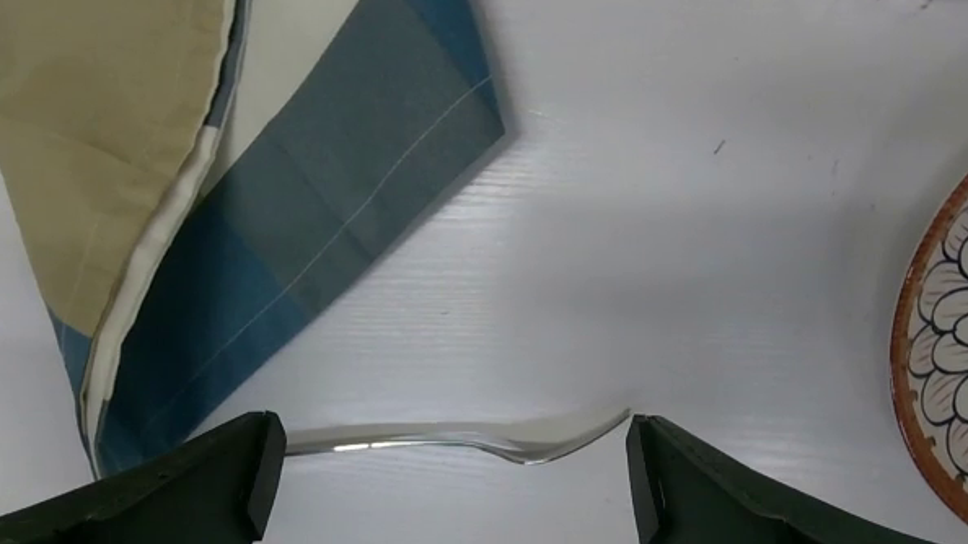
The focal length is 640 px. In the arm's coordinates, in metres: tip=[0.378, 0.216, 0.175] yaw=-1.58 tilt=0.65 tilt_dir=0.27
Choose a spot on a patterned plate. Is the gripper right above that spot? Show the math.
Patterned plate: pixel (939, 320)
Going straight down, the gripper lands at: (536, 306)
Gap right in the image ~ 0.163 m
Gap up in the image ~ 0.003 m
Image right, in the arm's axes = (cos(yaw), sin(yaw)) = (cos(-1.58), sin(-1.58)) = (-0.009, -1.000)
Image up, in the arm's axes = (-sin(yaw), cos(yaw)) = (1.000, -0.009)
Move = gap right * image right + gap up * image up = 0.163 * (-0.009, -1.000) + 0.003 * (1.000, -0.009) = (0.002, -0.163) m
New position = tip + move = (0.378, 0.216) + (0.002, -0.163) = (0.380, 0.053) m
Distance to move = sqrt(0.002**2 + (-0.163)**2) = 0.163 m
Lined up (within 0.02 m)? 0.163 >= 0.02, so no
